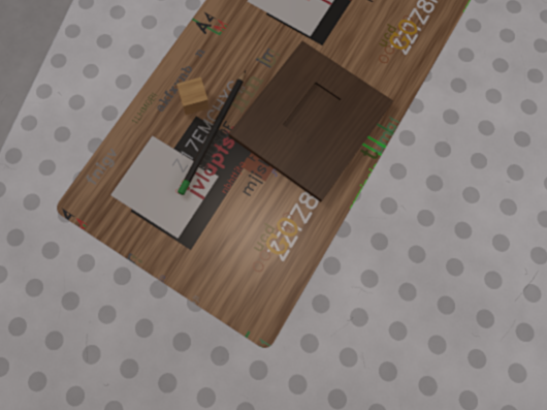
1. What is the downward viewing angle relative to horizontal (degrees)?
78 deg
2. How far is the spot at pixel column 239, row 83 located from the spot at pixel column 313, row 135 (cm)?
8.9 centimeters
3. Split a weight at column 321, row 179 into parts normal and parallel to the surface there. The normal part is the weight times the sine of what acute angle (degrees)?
90 deg
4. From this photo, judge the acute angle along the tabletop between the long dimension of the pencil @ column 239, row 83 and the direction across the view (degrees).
65 deg
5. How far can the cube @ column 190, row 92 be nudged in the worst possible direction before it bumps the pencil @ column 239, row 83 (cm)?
1.2 centimeters
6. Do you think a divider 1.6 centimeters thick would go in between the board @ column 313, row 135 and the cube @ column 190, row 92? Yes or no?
Yes
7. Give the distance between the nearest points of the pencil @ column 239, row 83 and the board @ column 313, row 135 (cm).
1.1 centimeters
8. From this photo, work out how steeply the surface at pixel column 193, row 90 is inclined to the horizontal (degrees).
0 deg
